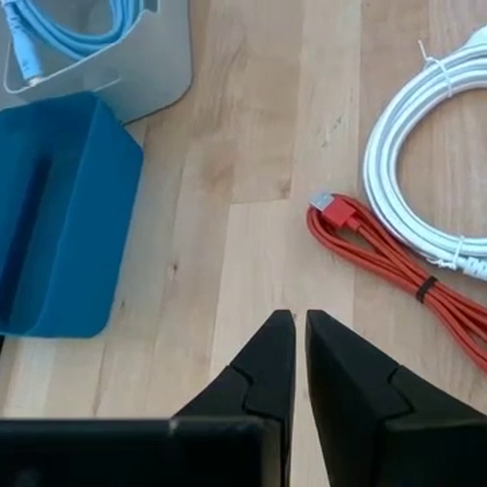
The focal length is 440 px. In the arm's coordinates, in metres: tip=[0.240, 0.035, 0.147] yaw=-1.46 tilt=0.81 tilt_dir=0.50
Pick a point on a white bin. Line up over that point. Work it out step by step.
White bin: pixel (135, 72)
Going straight down, the gripper lands at: (380, 382)
Error right in the picture ≈ -0.162 m
Error up in the picture ≈ 0.244 m
Picture right, in the arm's axes = (cos(yaw), sin(yaw)) = (cos(-1.46), sin(-1.46)) = (0.111, -0.994)
Picture up, in the arm's axes = (-sin(yaw), cos(yaw)) = (0.994, 0.111)
Move = error right × picture right + error up × picture up = -0.162 × (0.111, -0.994) + 0.244 × (0.994, 0.111) = (0.225, 0.188) m
Target = tip + move = (0.240, 0.035) + (0.225, 0.188) = (0.465, 0.223) m
Distance to move = √(0.225² + 0.188²) = 0.293 m
Already lined up (within 0.02 m)? 0.293 ≥ 0.02, so no
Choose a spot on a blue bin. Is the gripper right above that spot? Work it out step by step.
Blue bin: pixel (25, 284)
Going straight down, the gripper lands at: (380, 382)
Error right in the picture ≈ -0.295 m
Error up in the picture ≈ 0.092 m
Picture right, in the arm's axes = (cos(yaw), sin(yaw)) = (cos(-1.46), sin(-1.46)) = (0.111, -0.994)
Picture up, in the arm's axes = (-sin(yaw), cos(yaw)) = (0.994, 0.111)
Move = error right × picture right + error up × picture up = -0.295 × (0.111, -0.994) + 0.092 × (0.994, 0.111) = (0.059, 0.303) m
Target = tip + move = (0.240, 0.035) + (0.059, 0.303) = (0.299, 0.338) m
Distance to move = √(0.059² + 0.303²) = 0.309 m
Lined up (within 0.02 m)? 0.309 ≥ 0.02, so no
